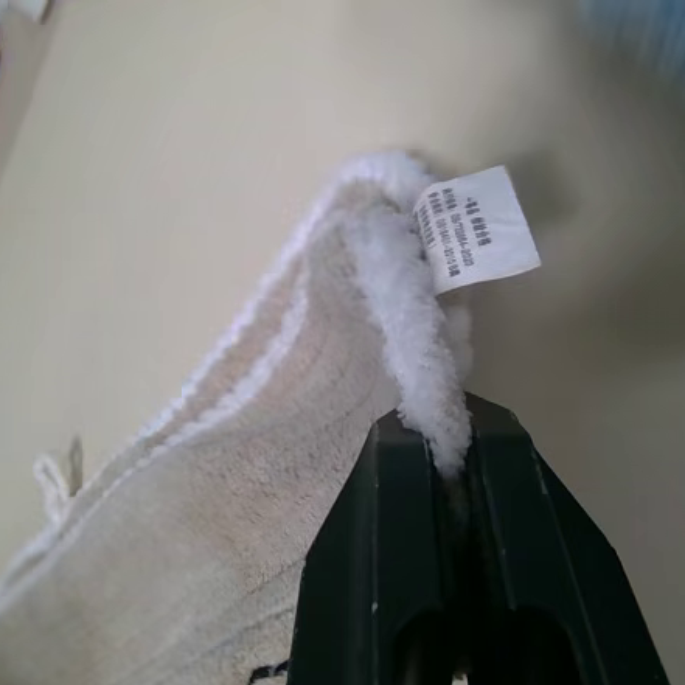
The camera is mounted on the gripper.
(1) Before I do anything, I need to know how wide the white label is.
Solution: The white label: about 1.6 cm.
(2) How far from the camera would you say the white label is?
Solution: Roughly 9.2 cm from the viewpoint.
